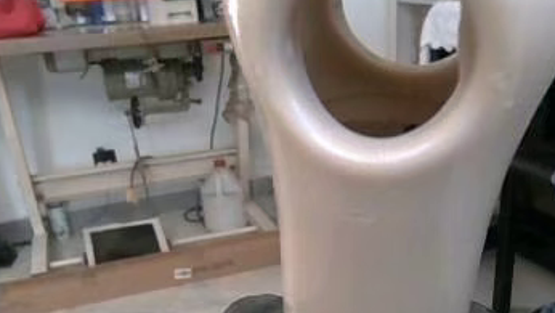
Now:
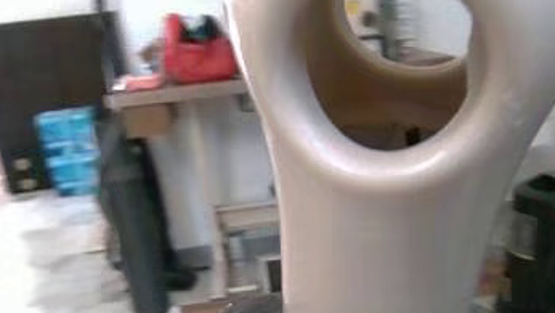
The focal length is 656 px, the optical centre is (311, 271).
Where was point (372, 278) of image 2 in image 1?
moved
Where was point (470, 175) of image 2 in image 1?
on the gripper
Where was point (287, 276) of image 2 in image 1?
on the gripper
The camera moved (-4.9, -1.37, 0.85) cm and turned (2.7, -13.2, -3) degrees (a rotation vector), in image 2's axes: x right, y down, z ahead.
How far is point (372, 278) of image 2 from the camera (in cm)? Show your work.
Same point in image 1: it moved, so can't triangulate
Depth ≈ 6.3 cm
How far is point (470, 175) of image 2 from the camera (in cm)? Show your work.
Same point in image 1: it moves with the camera, so can't triangulate
Depth ≈ 5.9 cm
